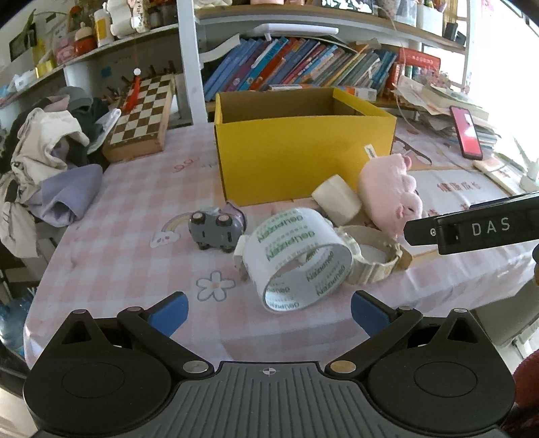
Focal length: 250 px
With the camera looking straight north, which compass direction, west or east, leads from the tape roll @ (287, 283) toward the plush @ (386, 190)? east
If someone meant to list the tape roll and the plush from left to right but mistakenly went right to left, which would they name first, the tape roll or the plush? the plush
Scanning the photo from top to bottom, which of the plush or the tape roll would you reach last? the tape roll
